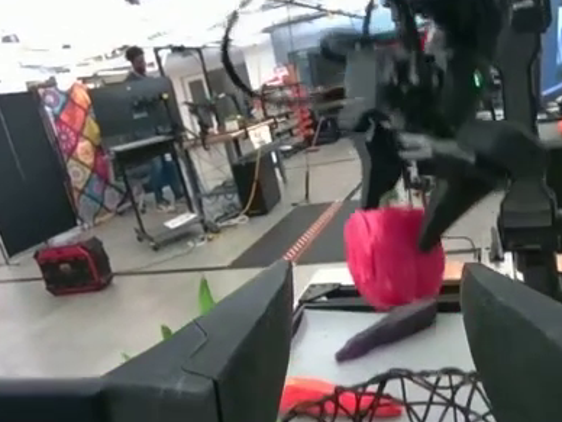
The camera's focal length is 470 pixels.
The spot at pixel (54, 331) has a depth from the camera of 3047 millimeters.
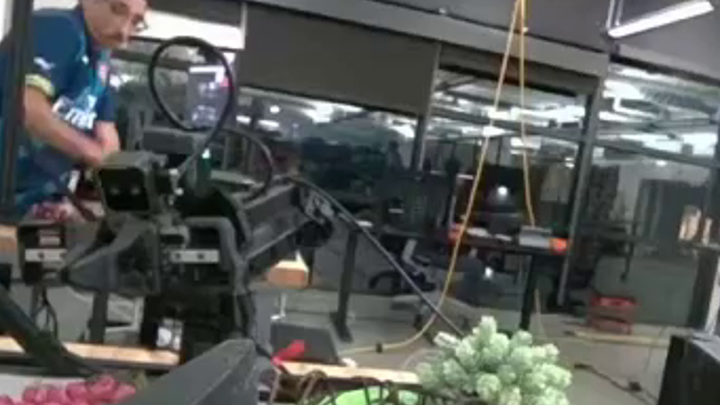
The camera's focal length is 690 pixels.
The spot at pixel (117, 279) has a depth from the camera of 557 millimeters.
